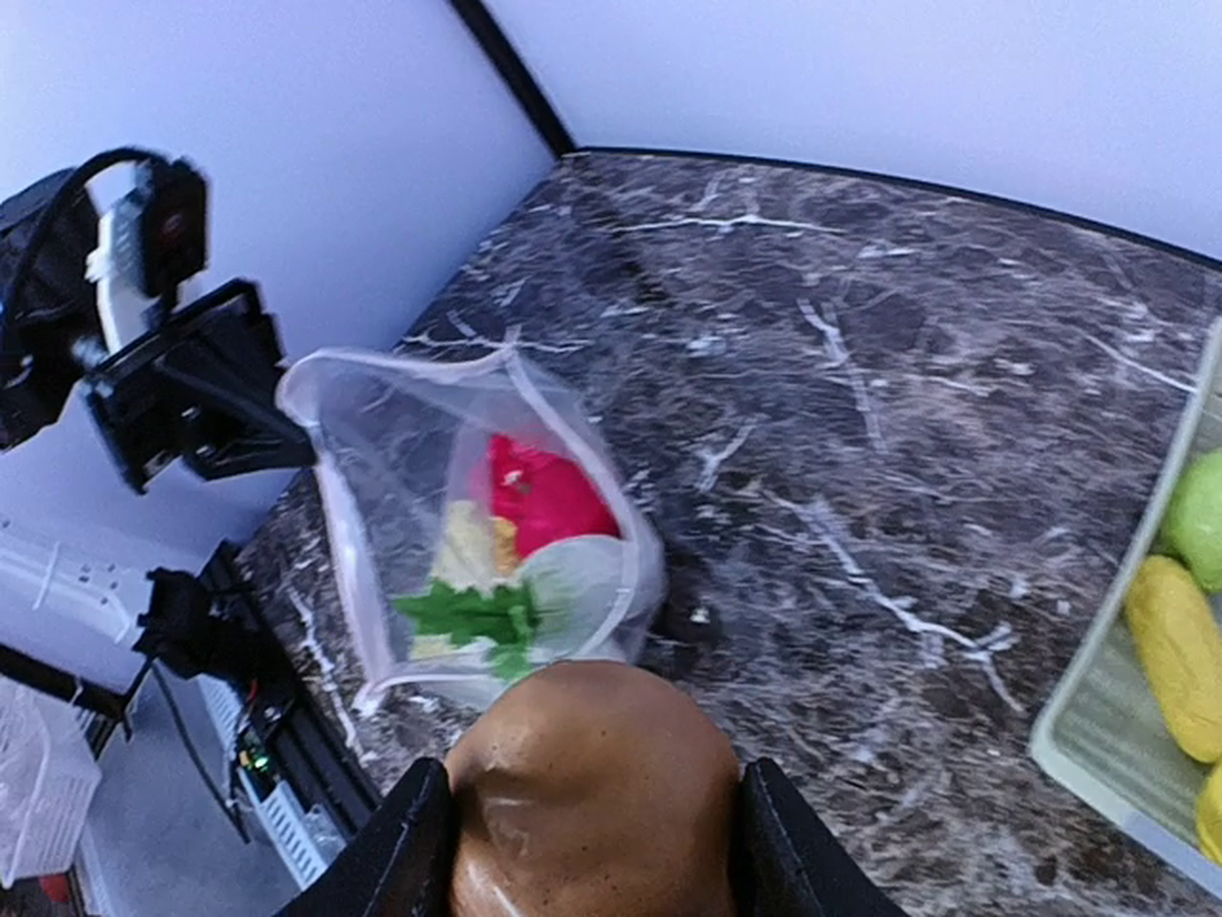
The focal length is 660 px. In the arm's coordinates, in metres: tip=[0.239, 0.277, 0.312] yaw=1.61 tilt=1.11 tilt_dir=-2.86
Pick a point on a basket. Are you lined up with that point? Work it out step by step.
Basket: pixel (1100, 740)
Spot straight below the gripper: (596, 791)
Offset right in the image ~ 0.165 m
Offset up in the image ~ 0.013 m
Image right, in the arm's axes = (cos(yaw), sin(yaw)) = (cos(1.61), sin(1.61)) = (-0.039, 0.999)
Image up, in the arm's axes = (-sin(yaw), cos(yaw)) = (-0.999, -0.039)
Move = offset right * image right + offset up * image up = 0.165 * (-0.039, 0.999) + 0.013 * (-0.999, -0.039) = (-0.019, 0.164) m
New position = tip + move = (0.239, 0.277) + (-0.019, 0.164) = (0.220, 0.441) m
Length of the move = sqrt((-0.019)**2 + 0.164**2) = 0.165 m
Lined up (within 0.02 m)? 0.165 >= 0.02, so no
